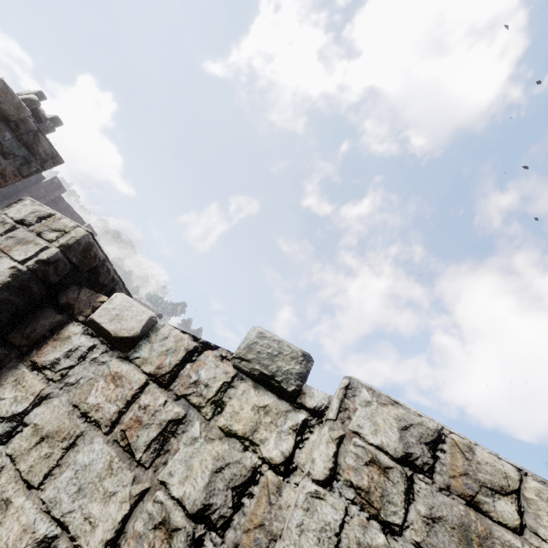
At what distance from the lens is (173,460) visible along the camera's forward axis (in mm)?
1958

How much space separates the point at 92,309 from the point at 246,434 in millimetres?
1985

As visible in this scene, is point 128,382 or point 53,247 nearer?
point 128,382

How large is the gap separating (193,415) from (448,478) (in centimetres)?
173

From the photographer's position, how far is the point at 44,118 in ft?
20.7

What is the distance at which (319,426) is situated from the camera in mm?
2105

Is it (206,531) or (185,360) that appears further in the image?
(185,360)

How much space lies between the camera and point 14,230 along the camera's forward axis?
2979 millimetres

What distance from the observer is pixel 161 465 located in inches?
76.3

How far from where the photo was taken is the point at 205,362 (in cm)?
243

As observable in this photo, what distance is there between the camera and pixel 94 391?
7.42ft

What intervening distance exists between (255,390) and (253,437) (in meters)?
0.34

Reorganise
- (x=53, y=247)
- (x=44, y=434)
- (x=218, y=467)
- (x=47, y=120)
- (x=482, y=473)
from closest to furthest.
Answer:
(x=482, y=473)
(x=218, y=467)
(x=44, y=434)
(x=53, y=247)
(x=47, y=120)

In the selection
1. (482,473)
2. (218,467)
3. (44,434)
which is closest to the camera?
(482,473)

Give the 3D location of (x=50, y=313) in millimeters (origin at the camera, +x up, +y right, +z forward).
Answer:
(-400, -2240, 2752)

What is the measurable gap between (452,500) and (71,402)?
272 centimetres

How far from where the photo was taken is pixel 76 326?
2.66m

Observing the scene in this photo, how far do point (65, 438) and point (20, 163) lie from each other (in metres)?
4.90

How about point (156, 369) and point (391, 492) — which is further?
point (156, 369)

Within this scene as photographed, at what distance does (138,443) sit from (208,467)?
1.84ft

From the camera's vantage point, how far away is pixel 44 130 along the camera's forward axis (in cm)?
633

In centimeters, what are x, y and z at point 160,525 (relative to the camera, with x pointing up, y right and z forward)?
(-159, -72, 173)

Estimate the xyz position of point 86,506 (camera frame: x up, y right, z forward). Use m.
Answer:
(-1.52, -1.23, 1.79)
